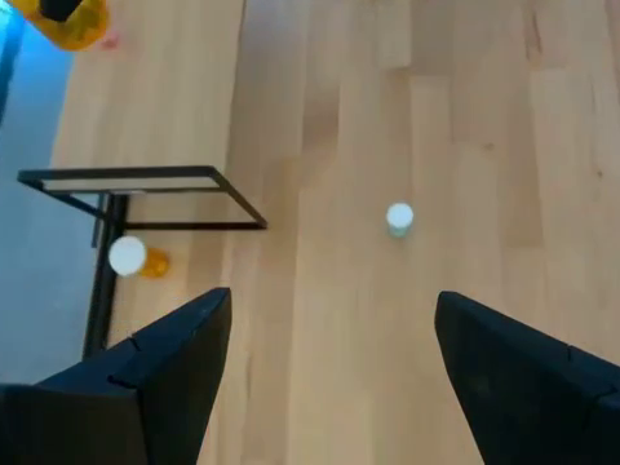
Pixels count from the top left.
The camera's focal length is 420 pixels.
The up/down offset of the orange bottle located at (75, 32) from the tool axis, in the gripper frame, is 8.4cm up.
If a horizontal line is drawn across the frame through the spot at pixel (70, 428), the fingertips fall above it.
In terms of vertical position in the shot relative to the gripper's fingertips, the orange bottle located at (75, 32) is further up.
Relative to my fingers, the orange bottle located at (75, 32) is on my left.
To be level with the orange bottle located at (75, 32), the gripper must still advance 16.5cm.
